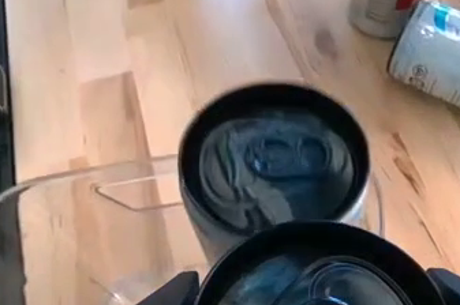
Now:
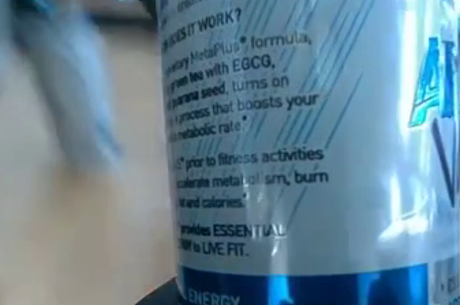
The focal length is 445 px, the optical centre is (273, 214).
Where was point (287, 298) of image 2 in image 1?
moved
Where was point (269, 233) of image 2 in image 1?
moved
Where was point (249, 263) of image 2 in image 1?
moved
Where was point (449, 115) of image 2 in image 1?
moved
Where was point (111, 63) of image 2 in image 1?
out of view
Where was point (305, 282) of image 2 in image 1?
moved
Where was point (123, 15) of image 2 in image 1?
out of view
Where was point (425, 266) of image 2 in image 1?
moved
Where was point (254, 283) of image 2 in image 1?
moved
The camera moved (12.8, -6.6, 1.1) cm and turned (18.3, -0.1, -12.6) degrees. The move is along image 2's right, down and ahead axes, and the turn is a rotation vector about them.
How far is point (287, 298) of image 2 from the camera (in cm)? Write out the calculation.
In image 1: it moved, so can't triangulate
Estimated depth ≈ 6.8 cm
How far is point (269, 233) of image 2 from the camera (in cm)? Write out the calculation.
In image 1: it moved, so can't triangulate
Estimated depth ≈ 6.8 cm
